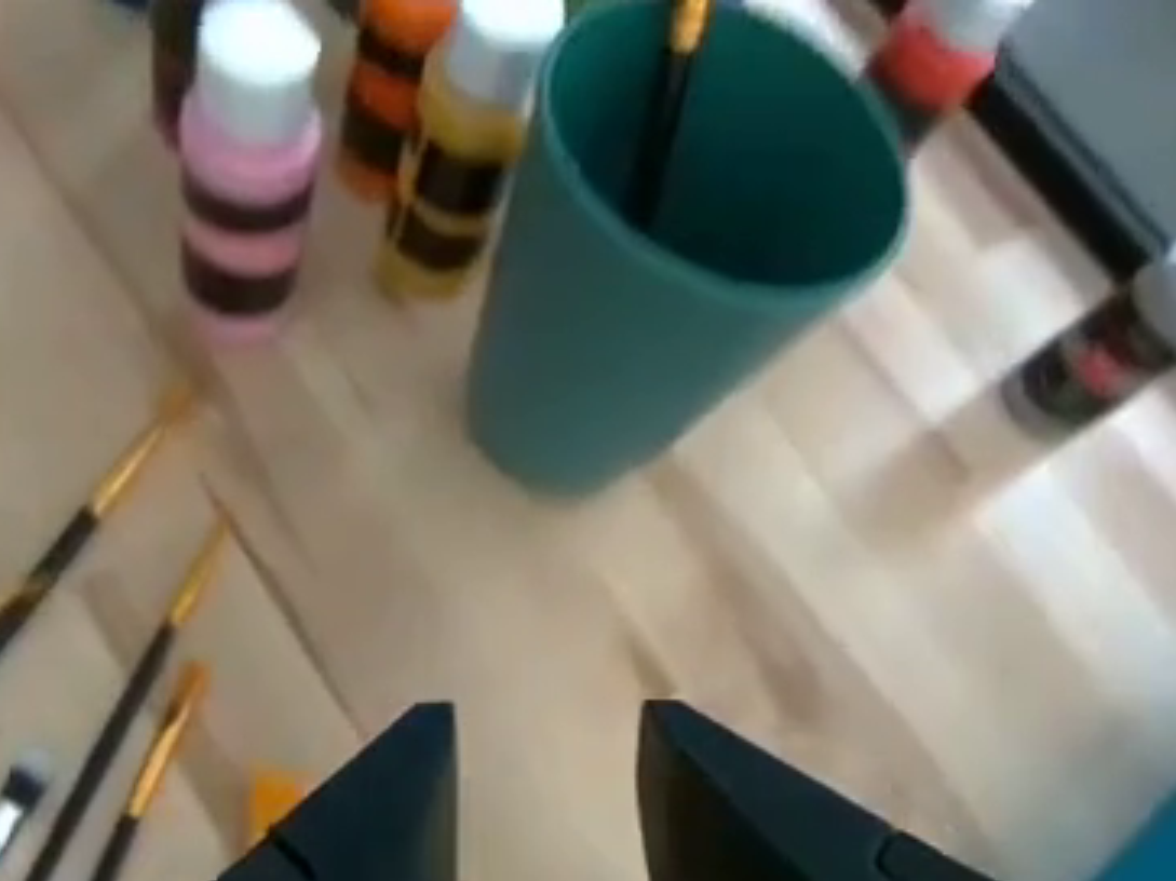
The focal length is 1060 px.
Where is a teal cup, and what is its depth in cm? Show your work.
Pixel: (630, 325)
Edges: (506, 214), (842, 300)
Size in pixels = sqrt((842 - 506)^2 + (300 - 214)^2) = 347 px
Physical size ≈ 7.4 cm
Depth = focal length * physical size / size in pixels = 1060 * 7.4 / 347 = 22.6 cm
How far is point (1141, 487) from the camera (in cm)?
38.5
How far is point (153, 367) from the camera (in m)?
0.306
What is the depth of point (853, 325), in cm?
37.9
